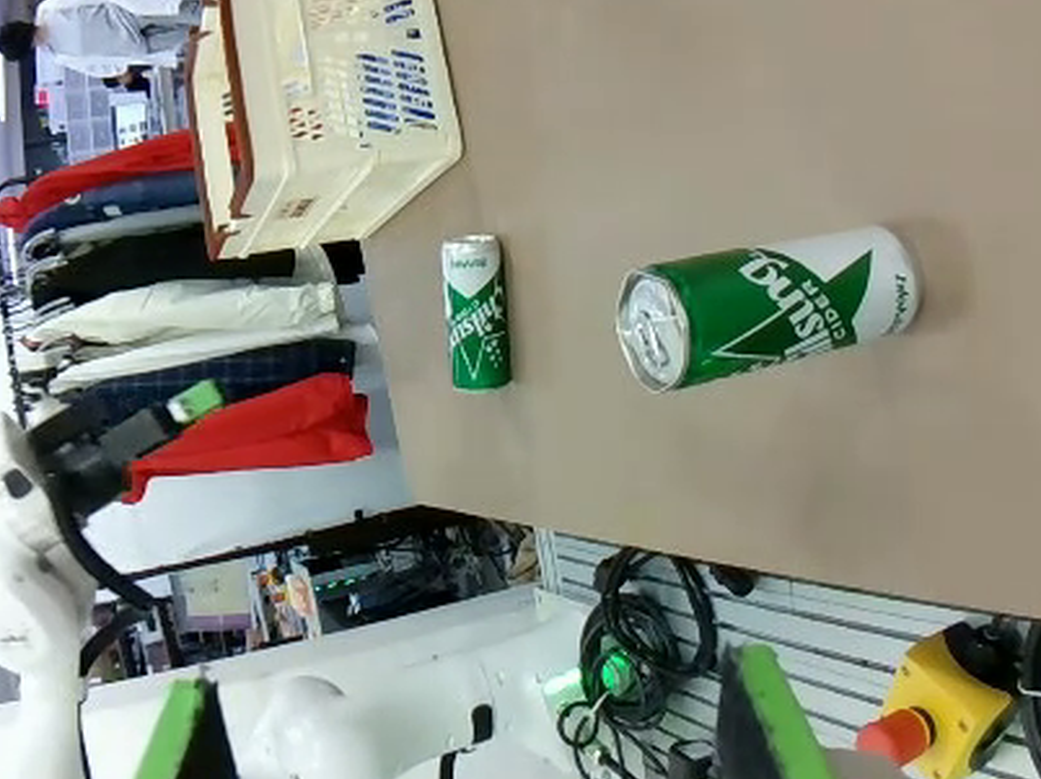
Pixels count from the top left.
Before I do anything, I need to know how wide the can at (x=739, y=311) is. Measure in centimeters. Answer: Looks like 4.7 cm.
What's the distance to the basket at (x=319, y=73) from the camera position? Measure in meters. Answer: 0.799 m, roughly.
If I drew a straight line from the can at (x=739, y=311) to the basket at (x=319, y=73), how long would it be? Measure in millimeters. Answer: 576 mm
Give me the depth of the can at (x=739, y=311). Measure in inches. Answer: Somewhere near 13.8 in.
